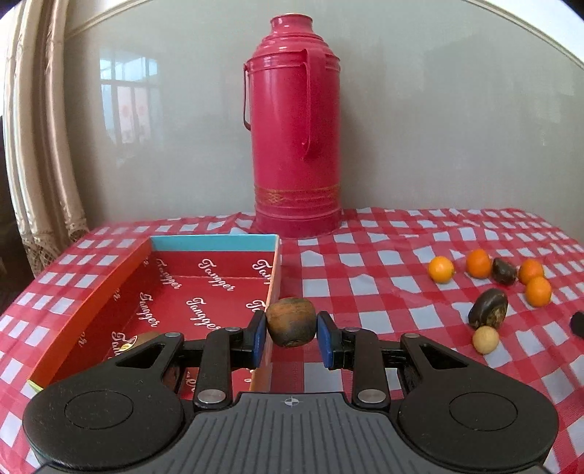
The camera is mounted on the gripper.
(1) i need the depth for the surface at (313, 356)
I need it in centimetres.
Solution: 22.4
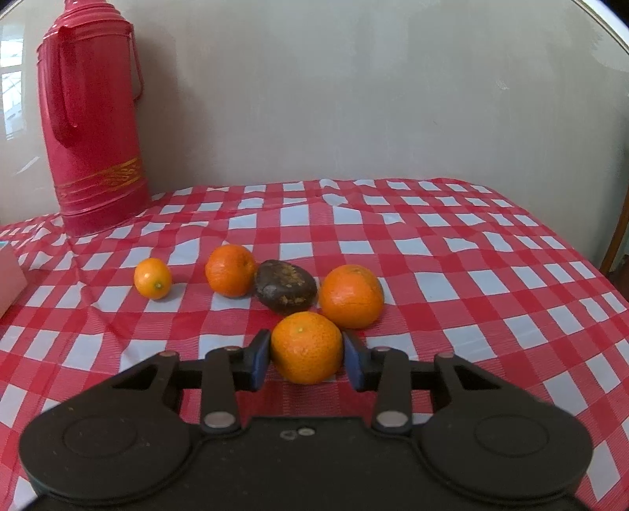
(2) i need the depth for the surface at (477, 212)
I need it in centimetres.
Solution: 35.0
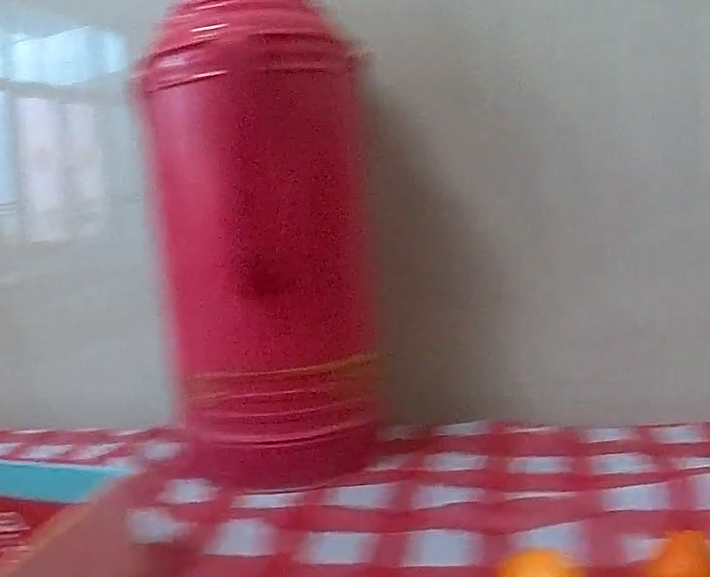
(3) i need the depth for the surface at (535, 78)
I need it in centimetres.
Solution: 53.0
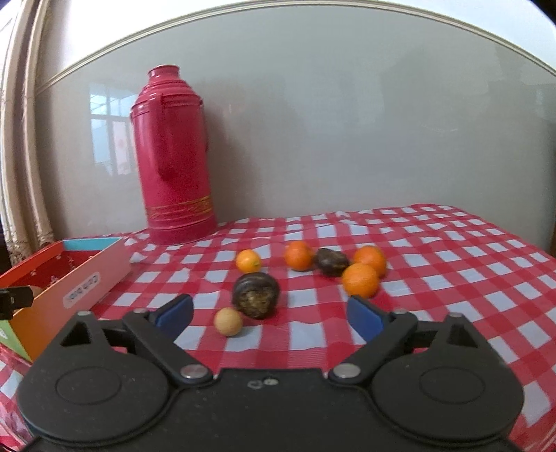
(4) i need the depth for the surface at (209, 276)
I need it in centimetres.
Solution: 34.1
